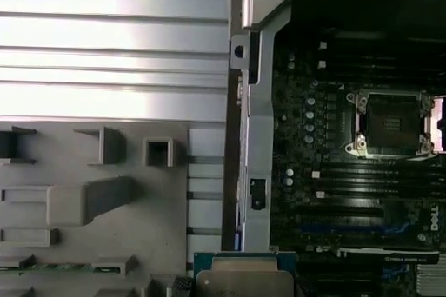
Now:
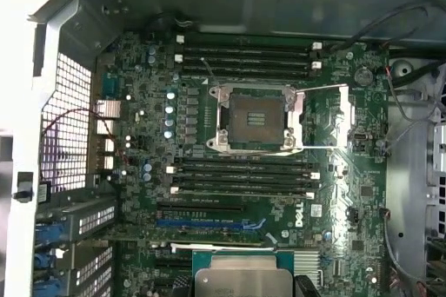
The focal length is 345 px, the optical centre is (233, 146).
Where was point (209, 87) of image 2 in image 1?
[346, 93]
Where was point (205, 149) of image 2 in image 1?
[343, 154]
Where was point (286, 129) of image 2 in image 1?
[421, 135]
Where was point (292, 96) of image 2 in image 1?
[428, 102]
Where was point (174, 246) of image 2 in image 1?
[344, 250]
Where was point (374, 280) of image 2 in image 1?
out of view
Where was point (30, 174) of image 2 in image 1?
[262, 181]
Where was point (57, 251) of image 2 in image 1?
hidden
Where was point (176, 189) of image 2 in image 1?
[323, 194]
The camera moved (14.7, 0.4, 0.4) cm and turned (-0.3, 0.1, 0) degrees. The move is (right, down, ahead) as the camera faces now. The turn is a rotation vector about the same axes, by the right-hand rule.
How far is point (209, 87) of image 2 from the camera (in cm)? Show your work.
In image 1: (346, 93)
Lens distortion: small
Without the rotation = (346, 93) rotated by (0.3, -0.1, 0) degrees = (345, 91)
Parallax in x = 345 - 209 = 136 px
Pixels from centre = 345 - 233 = 112 px
Depth = (focal length · move right - pixels from centre · move ahead) / parallax = (345 · 14.7 - 112 · 0.4) / 136 = (5071.5 - 44.8) / 136 = 5026.7 / 136 = 37.0 cm
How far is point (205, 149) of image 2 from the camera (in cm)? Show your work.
In image 1: (343, 154)
Lens distortion: small
Without the rotation = (343, 154) rotated by (0.3, -0.1, 0) degrees = (342, 152)
Parallax in x = 342 - 205 = 137 px
Pixels from centre = 342 - 233 = 109 px
Depth = (focal length · move right - pixels from centre · move ahead) / parallax = (345 · 14.7 - 109 · 0.4) / 137 = (5071.5 - 43.6) / 137 = 5027.9 / 137 = 36.7 cm
